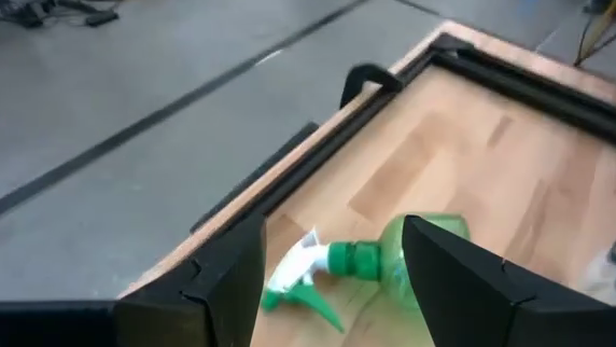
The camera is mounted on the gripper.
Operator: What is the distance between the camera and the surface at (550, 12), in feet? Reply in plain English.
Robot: Depth: 9.4 feet.
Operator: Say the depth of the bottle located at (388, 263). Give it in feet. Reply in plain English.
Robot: About 0.9 feet from the camera.
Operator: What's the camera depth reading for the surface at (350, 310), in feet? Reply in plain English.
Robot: 1.0 feet, roughly.
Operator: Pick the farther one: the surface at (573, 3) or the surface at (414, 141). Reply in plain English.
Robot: The surface at (573, 3) is further.
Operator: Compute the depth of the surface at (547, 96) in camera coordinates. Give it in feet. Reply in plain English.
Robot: About 1.7 feet.
